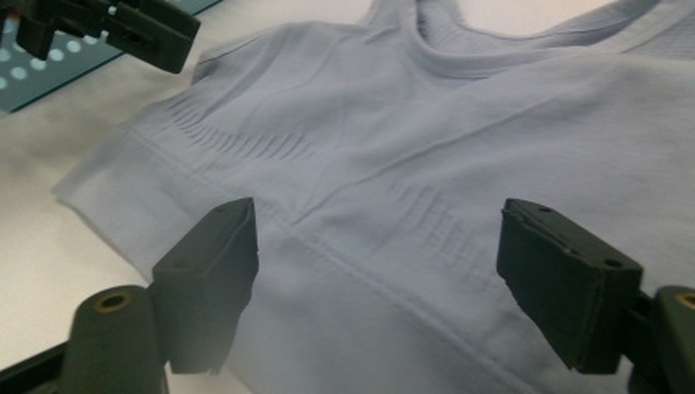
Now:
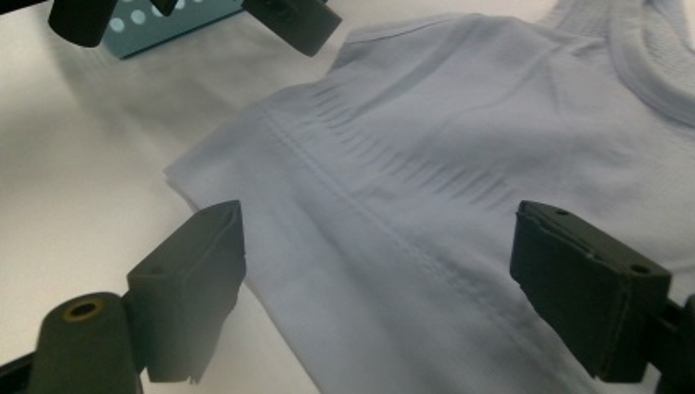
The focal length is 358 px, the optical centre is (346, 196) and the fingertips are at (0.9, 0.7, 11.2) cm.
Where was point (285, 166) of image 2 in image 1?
[149, 165]
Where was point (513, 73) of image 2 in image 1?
[317, 61]
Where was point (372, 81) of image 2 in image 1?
[219, 88]
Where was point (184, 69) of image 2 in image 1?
[71, 111]
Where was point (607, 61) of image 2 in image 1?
[398, 42]
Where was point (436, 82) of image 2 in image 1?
[264, 79]
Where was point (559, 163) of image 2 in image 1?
[336, 116]
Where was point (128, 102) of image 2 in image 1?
[19, 146]
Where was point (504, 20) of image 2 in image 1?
[308, 24]
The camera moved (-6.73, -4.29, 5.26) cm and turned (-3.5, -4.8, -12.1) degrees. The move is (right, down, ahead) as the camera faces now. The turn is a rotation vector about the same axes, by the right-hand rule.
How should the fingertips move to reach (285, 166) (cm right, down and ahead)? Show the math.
Same point in image 1: (149, 165)
Lens distortion: small
Corrected for the turn = (149, 165) rotated by (3.5, 4.8, 12.1) degrees = (197, 108)
Disparity in x = 197 − 285 = -88 px
Pixels from centre = 197 − 346 = -149 px
Depth = (focal length × move right − pixels from centre × move ahead) ÷ disparity = (358 × (-6.73) − (-149) × 5.26) ÷ (-88) = (-2409.34 − (-783.74)) ÷ (-88) = -1625.6 ÷ (-88) = 18.5 cm
Right of the camera = (x − centre x) × depth ÷ focal length = (285 − 346) × 18.5 ÷ 358 = -3.2 cm
Down from the camera = (y − centre y) × depth ÷ focal length = (166 − 196) × 18.5 ÷ 358 = -1.6 cm
From the fingertips = (right, down, depth) − fingertips = (-3.2, -1.6, 18.5) − (0.9, 0.7, 11.2) = (-4.1, -2.3, 7.3) cm
Between the fingers? no
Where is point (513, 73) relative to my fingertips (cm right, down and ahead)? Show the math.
Same point in image 1: (317, 61)
Lens distortion: small
Corrected for the turn = (317, 61) rotated by (3.5, 4.8, 12.1) degrees = (378, 36)
Disparity in x = 378 − 513 = -135 px
Pixels from centre = 378 − 346 = 32 px
Depth = (focal length × move right − pixels from centre × move ahead) ÷ disparity = (358 × (-6.73) − 32 × 5.26) ÷ (-135) = (-2409.34 − 168.32) ÷ (-135) = -2577.66 ÷ (-135) = 19.1 cm
Right of the camera = (x − centre x) × depth ÷ focal length = (513 − 346) × 19.1 ÷ 358 = 8.9 cm
Down from the camera = (y − centre y) × depth ÷ focal length = (73 − 196) × 19.1 ÷ 358 = -6.6 cm
From the fingertips = (right, down, depth) − fingertips = (8.9, -6.6, 19.1) − (0.9, 0.7, 11.2) = (8.0, -7.3, 7.9) cm
Between the fingers? no
